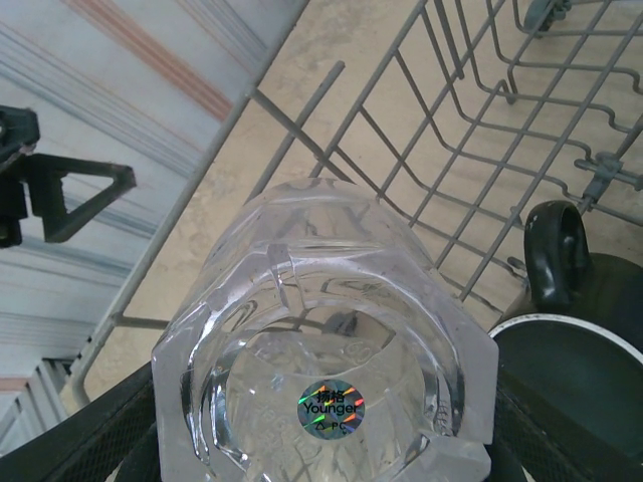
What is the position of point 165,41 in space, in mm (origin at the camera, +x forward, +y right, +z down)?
(512, -201, -257)

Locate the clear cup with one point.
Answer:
[322,330]

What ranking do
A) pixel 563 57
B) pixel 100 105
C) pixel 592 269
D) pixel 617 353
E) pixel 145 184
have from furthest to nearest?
pixel 145 184 > pixel 100 105 > pixel 563 57 > pixel 592 269 > pixel 617 353

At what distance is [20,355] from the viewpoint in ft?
1.926

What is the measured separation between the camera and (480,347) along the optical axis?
0.239ft

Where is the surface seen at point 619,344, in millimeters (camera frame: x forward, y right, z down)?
(162, 124, 44)

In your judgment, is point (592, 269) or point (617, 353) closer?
point (617, 353)

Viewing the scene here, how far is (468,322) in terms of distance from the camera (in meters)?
0.073

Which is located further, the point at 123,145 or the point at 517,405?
the point at 123,145

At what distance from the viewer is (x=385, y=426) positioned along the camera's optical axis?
0.259ft

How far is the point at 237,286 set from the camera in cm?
7.5

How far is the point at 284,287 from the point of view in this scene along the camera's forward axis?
76 mm

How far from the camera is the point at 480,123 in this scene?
0.364 meters

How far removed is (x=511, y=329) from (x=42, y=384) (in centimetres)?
67.1

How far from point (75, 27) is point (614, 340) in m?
0.560

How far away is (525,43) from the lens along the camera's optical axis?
0.345 m

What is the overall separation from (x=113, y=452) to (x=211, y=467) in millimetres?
20

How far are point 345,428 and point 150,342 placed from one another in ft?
1.579
